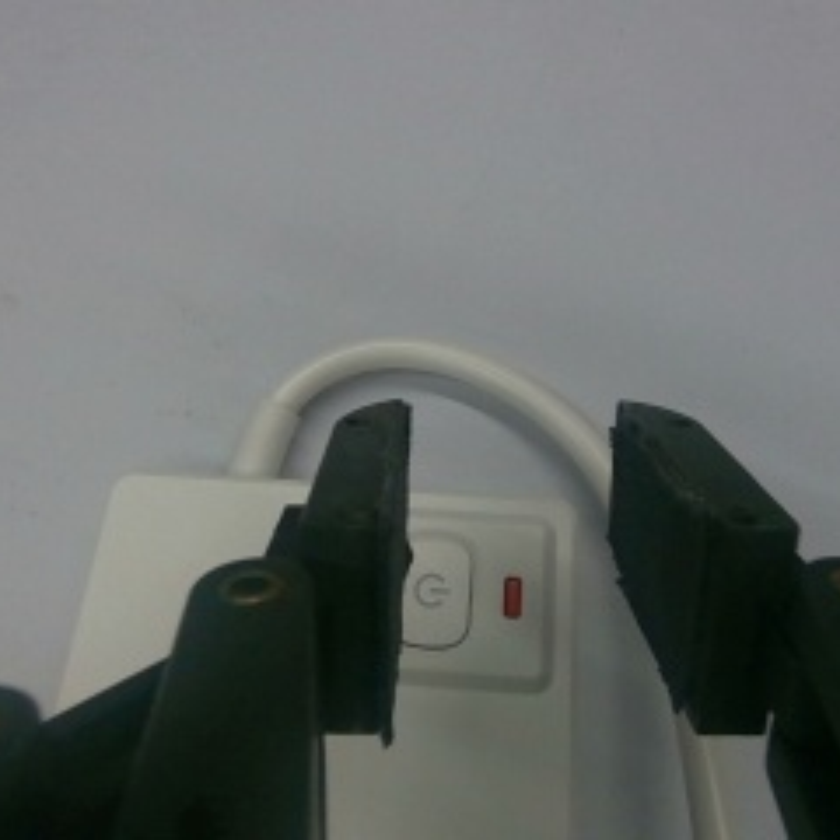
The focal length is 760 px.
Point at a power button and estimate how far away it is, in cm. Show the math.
Location: (435, 586)
Edges: (437, 537), (437, 649)
Span in the image = 649 - 537 = 112 px
Physical span ~ 1.8 cm
Distance = focal length * physical span / span in the image = 760 * 1.8 / 112 = 12.2 cm
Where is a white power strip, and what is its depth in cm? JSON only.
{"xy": [474, 775], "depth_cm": 11.5}
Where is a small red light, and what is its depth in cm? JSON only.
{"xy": [512, 582], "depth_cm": 12.5}
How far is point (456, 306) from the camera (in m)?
0.178
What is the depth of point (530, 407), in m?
0.159
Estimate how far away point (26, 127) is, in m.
0.205
